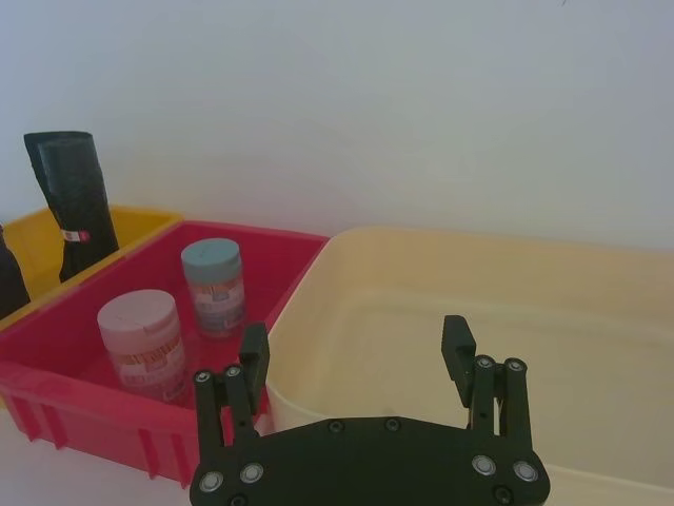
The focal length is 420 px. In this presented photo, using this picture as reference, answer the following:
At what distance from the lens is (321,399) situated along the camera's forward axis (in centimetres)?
32.4

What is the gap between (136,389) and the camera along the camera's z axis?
28.3cm

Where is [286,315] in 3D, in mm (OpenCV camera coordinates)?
(-36, 44, 290)

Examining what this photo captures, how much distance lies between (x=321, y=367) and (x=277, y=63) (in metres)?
0.281

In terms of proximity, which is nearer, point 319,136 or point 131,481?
point 131,481

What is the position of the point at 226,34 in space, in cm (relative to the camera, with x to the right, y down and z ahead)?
(-10.6, -20.7, 39.0)

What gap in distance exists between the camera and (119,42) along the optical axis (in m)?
0.429

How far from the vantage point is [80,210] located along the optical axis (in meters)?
0.391

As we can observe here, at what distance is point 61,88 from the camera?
1.558 feet

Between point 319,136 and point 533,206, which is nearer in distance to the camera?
point 533,206

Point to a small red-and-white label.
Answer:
(73,235)

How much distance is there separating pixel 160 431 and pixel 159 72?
0.370 meters

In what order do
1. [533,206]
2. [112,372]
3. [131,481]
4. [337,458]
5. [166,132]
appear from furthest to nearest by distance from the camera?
[166,132] > [533,206] > [112,372] > [131,481] > [337,458]

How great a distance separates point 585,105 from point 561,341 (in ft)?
0.659

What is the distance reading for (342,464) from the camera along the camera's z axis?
105mm

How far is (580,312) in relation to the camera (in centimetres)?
38.5

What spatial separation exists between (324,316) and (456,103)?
8.75 inches

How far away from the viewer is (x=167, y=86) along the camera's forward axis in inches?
17.19
